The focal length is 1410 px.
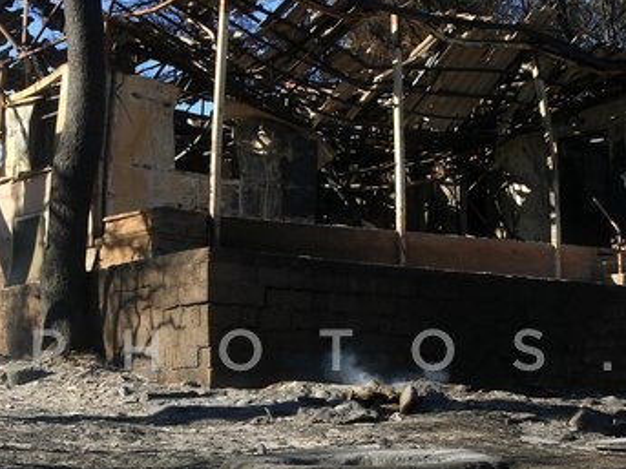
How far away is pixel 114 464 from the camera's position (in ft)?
25.9

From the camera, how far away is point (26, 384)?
11265 millimetres

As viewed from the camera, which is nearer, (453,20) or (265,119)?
(453,20)

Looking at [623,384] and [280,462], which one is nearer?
[280,462]

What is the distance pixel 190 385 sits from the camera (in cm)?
1106

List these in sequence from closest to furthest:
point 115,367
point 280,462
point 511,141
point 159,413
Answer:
point 280,462
point 159,413
point 115,367
point 511,141

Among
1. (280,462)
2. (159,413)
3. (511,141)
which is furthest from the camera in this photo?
(511,141)

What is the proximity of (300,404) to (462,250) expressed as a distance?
4385 mm

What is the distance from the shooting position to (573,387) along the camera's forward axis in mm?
13321

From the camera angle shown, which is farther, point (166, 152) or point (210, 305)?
point (166, 152)

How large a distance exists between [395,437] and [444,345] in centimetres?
364

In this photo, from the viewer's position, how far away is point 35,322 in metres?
12.7

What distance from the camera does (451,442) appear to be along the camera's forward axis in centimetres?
892

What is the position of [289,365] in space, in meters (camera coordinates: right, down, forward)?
(-0.19, 1.08, 11.52)

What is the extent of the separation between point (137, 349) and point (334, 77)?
497 cm

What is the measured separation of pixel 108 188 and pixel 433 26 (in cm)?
364

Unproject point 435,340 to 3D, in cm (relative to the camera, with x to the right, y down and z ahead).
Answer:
(109, 94, 1250)

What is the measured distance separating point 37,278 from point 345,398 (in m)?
4.38

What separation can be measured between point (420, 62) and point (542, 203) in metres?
3.00

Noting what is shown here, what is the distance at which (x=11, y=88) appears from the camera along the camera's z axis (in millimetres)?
16064

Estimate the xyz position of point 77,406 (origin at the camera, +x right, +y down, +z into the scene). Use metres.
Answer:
(-1.71, 1.25, 10.25)

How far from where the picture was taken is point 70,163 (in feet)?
40.8

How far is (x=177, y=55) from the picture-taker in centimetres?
1504
